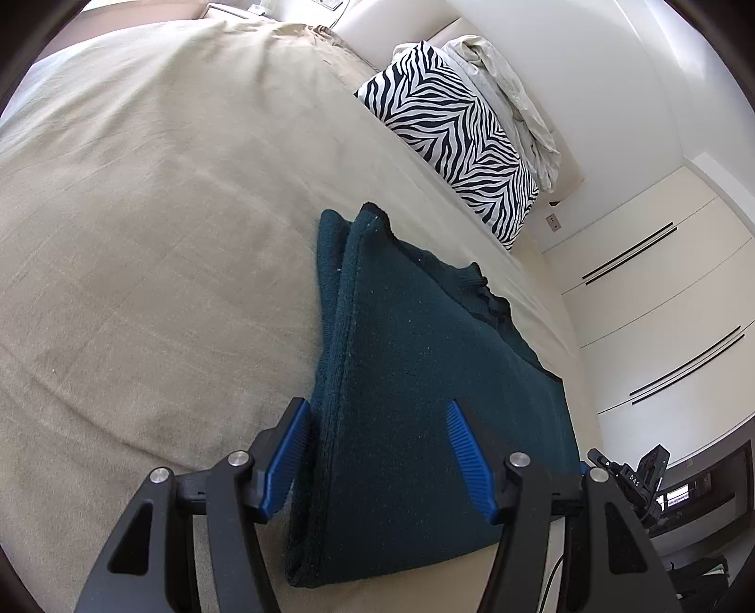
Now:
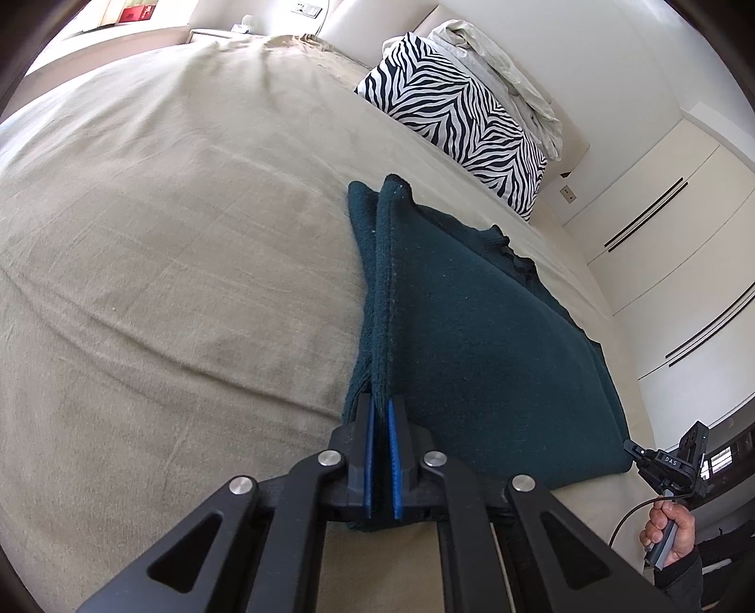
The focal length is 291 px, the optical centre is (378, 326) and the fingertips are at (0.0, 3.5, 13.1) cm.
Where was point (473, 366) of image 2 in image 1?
[429, 424]
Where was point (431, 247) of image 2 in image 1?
[401, 287]
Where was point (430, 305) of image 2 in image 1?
[390, 356]
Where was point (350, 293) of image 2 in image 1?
[304, 353]
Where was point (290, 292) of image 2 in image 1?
[237, 355]
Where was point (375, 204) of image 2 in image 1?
[345, 239]
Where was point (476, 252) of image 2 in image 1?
[450, 294]
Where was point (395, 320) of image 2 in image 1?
[350, 376]
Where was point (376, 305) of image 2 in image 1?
[330, 360]
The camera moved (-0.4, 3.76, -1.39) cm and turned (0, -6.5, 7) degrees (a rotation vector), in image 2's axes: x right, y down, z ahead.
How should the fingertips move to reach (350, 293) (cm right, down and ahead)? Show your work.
In image 1: (304, 353)
Lens distortion: small
Without the rotation = (304, 353) rotated by (0, 6.5, -7) degrees = (342, 359)
Disparity in y = 359 − 293 = 66 px
Pixels from centre = 359 − 326 = 33 px
Depth = (focal length × move down − pixels from centre × move ahead) ÷ disparity = (291 × 3.76 − 33 × (-1.39)) ÷ 66 = (1094.16 − (-45.87)) ÷ 66 = 1140.03 ÷ 66 = 17.3 cm
Right of the camera = (x − centre x) × depth ÷ focal length = (350 − 378) × 17.3 ÷ 291 = -1.7 cm
Down from the camera = (y − centre y) × depth ÷ focal length = (293 − 326) × 17.3 ÷ 291 = -2.0 cm
Offset = (right, down, depth) − fingertips = (-1.7, -2.0, 17.3) − (0.0, 3.5, 13.1) = (-1.7, -5.5, 4.2) cm
Is that point where the fingertips would close? no
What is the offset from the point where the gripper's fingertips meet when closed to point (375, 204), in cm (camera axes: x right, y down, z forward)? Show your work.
In image 1: (345, 239)
Lens distortion: too large to triangulate
Depth ≈ 22.1 cm
Right of the camera ≈ -0.2 cm
Down from the camera ≈ -9.9 cm
Offset = (right, down, depth) − fingertips = (-0.2, -9.9, 22.1) − (0.0, 3.5, 13.1) = (-0.2, -13.4, 9.0) cm
Is that point where the fingertips would close? no
